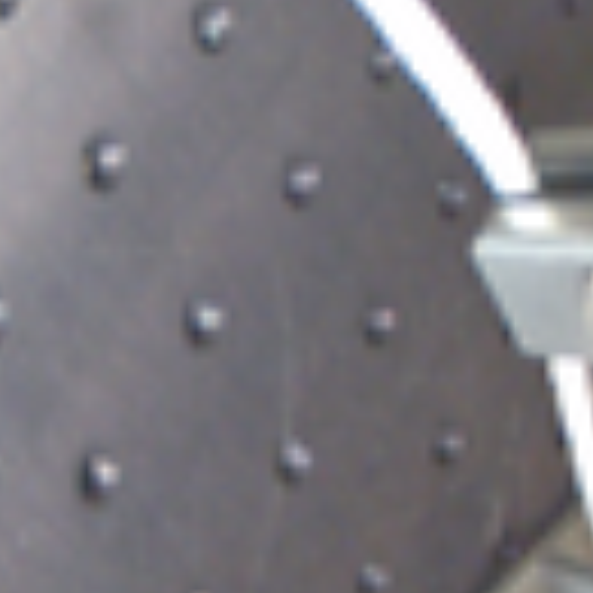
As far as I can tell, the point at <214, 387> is 14 centimetres from the camera.
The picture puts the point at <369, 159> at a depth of 16 centimetres.
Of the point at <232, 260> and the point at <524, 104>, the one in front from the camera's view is the point at <232, 260>.
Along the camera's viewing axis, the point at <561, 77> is 19 centimetres out.
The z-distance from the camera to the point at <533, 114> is 18 centimetres.
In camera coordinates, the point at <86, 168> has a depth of 13 centimetres.
